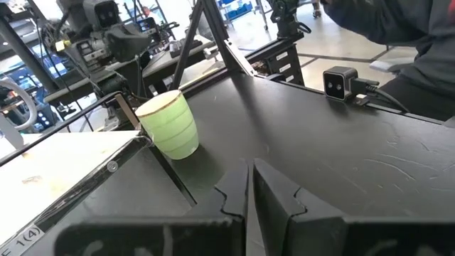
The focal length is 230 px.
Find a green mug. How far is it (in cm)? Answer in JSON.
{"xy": [165, 114], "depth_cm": 36.5}
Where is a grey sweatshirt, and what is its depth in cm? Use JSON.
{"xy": [397, 22], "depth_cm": 62.6}
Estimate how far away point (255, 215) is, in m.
0.25
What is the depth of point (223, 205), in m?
0.06
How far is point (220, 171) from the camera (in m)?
0.34
